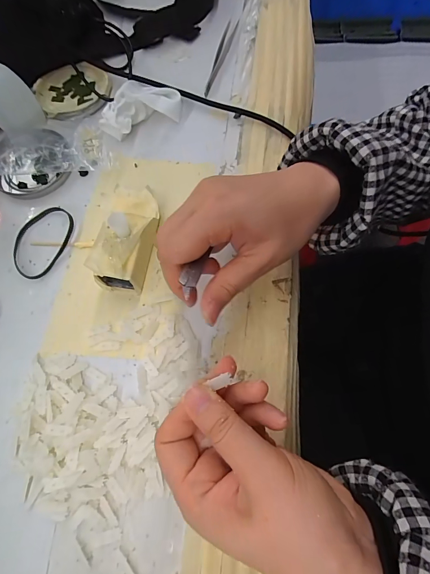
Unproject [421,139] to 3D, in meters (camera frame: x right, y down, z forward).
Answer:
(0.163, -0.117, 0.251)

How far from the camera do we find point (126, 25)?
0.384 metres

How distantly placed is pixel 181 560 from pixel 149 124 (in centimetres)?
36.9

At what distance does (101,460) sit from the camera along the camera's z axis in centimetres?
21.6

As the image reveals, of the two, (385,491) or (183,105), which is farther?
(183,105)

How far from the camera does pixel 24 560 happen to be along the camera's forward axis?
205 millimetres

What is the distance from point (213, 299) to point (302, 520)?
115 mm

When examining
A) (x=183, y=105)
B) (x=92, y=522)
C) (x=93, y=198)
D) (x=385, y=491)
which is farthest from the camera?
(x=183, y=105)

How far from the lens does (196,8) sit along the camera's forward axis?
0.382 meters

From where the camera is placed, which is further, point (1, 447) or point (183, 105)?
point (183, 105)

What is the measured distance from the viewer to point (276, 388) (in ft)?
0.771

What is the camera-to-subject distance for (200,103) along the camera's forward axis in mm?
332

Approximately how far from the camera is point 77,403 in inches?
8.96

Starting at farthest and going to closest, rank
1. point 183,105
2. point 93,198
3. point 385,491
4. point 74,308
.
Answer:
point 183,105, point 93,198, point 74,308, point 385,491

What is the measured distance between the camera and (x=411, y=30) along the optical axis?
58.6 centimetres

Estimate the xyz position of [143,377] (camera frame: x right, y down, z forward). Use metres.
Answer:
(-0.054, 0.069, 0.242)

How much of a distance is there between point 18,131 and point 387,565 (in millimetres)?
433

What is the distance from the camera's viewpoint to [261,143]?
0.315 metres

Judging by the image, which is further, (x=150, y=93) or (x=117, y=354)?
(x=150, y=93)

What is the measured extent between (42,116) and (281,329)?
324 mm

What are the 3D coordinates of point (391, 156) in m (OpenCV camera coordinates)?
(0.116, -0.085, 0.208)

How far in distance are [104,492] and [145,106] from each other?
0.337 metres
